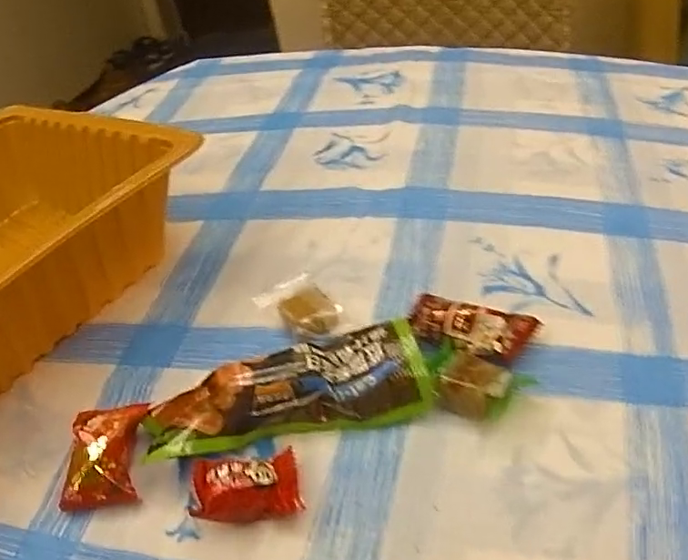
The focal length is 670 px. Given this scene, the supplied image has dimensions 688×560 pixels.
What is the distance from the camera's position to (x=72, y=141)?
1.258ft

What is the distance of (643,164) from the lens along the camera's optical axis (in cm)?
38.3

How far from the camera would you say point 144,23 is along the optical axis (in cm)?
299.1

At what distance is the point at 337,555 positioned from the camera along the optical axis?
0.687 ft

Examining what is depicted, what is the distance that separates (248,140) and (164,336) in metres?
0.197

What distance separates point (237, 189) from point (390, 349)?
0.191 metres

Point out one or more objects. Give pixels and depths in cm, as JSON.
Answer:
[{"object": "orange plastic tray", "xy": [89, 124], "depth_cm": 37.0}]

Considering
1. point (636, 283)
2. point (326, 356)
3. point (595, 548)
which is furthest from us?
point (636, 283)

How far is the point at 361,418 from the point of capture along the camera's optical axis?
247mm

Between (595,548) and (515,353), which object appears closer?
(595,548)

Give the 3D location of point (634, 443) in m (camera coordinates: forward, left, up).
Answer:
(0.229, -0.108, -0.055)

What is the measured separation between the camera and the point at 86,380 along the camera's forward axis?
11.50 inches

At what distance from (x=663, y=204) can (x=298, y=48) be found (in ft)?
3.960

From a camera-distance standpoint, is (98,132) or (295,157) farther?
(295,157)

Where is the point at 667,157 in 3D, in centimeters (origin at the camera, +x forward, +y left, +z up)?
(38.8, -20.1, 8.5)

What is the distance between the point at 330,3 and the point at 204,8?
2.223 m

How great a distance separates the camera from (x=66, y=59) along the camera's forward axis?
2.493 meters

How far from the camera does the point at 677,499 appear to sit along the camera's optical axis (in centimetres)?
20.9
